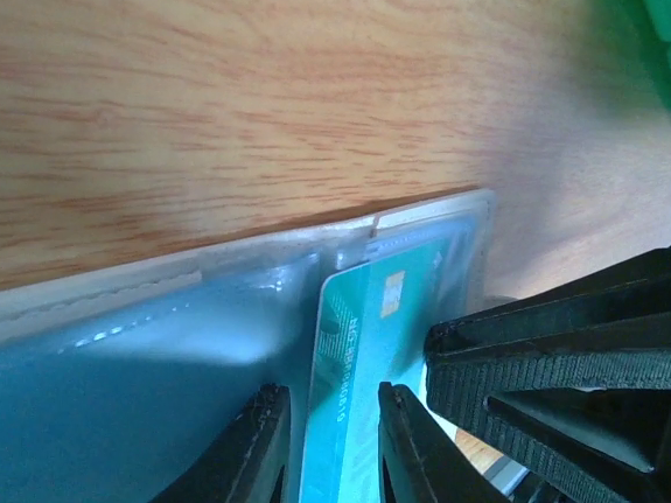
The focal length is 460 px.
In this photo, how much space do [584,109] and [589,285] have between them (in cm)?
8.7

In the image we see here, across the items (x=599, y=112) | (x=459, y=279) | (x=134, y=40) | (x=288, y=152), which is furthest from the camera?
(x=599, y=112)

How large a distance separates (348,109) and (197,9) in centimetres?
3.5

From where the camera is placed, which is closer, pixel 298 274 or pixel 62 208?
pixel 62 208

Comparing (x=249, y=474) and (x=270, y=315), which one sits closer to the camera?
(x=249, y=474)

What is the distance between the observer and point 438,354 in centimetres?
13.2

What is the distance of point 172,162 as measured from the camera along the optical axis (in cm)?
6.9

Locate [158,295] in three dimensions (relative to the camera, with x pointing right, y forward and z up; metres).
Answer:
(-0.028, 0.073, -0.007)

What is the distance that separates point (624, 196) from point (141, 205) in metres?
0.29

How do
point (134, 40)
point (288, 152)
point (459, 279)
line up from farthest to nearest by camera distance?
1. point (459, 279)
2. point (288, 152)
3. point (134, 40)

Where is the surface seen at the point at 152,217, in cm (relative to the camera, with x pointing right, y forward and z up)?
(-2.8, 7.0, 0.5)

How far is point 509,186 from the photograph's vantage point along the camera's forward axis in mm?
154

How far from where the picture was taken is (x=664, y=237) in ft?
1.39

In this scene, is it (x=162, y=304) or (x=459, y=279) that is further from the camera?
(x=459, y=279)

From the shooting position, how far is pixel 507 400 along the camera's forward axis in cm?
12.7

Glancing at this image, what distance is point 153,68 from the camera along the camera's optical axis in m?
0.06

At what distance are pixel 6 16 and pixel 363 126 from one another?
6.3 cm

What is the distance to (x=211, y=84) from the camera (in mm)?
69

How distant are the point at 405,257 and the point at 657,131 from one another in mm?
253

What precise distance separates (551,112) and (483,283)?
0.211 ft

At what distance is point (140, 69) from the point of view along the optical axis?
62 millimetres

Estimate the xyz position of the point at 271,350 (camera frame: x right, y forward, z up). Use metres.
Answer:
(-0.013, 0.092, -0.020)

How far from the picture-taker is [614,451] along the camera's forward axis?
13.4 cm
